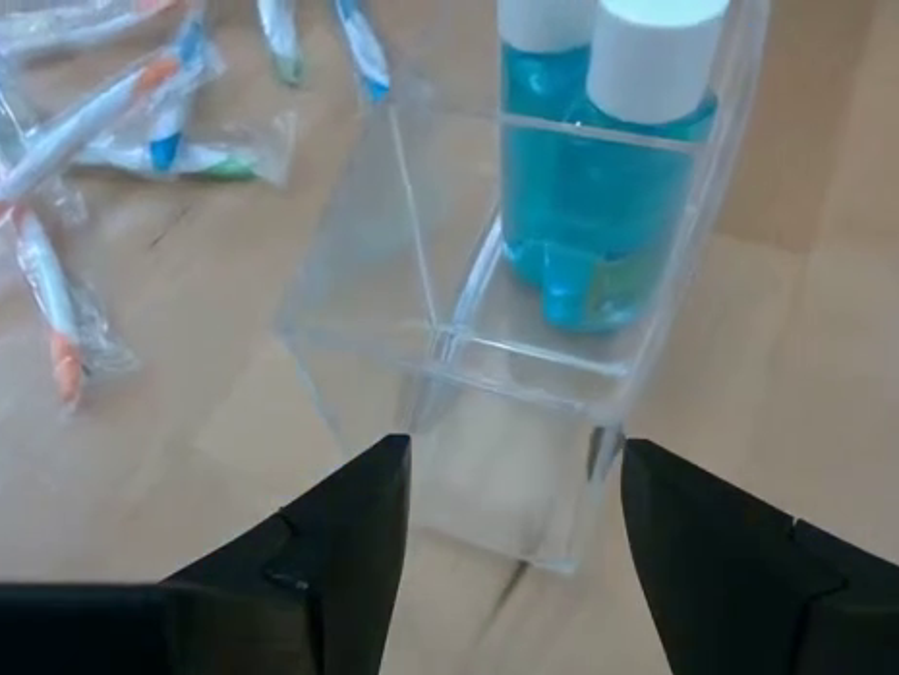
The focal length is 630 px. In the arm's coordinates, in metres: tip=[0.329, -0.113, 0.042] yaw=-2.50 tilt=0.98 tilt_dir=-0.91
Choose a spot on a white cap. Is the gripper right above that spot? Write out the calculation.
White cap: pixel (654, 37)
Where the gripper would land: (505, 561)
Error right in the picture ≈ 0.028 m
Error up in the picture ≈ 0.068 m
Picture right, in the arm's axes = (cos(yaw), sin(yaw)) = (cos(-2.50), sin(-2.50)) = (-0.801, -0.598)
Picture up, in the arm's axes = (-sin(yaw), cos(yaw)) = (0.598, -0.801)
Move = error right · picture right + error up · picture up = 0.028 · (-0.801, -0.598) + 0.068 · (0.598, -0.801) = (0.018, -0.071) m
Target = tip + move = (0.329, -0.113) + (0.018, -0.071) = (0.347, -0.184) m
Distance to move = √(0.018² + (-0.071)²) = 0.073 m
Lined up (within 0.02 m)? 0.073 ≥ 0.02, so no
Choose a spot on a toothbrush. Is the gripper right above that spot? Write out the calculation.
Toothbrush: pixel (53, 147)
Where the gripper would land: (505, 561)
Error right in the picture ≈ -0.158 m
Error up in the picture ≈ 0.143 m
Picture right, in the arm's axes = (cos(yaw), sin(yaw)) = (cos(-2.50), sin(-2.50)) = (-0.801, -0.598)
Picture up, in the arm's axes = (-sin(yaw), cos(yaw)) = (0.598, -0.801)
Move = error right · picture right + error up · picture up = -0.158 · (-0.801, -0.598) + 0.143 · (0.598, -0.801) = (0.212, -0.020) m
Target = tip + move = (0.329, -0.113) + (0.212, -0.020) = (0.541, -0.133) m
Distance to move = √(0.212² + (-0.020)²) = 0.213 m
Lined up (within 0.02 m)? 0.213 ≥ 0.02, so no
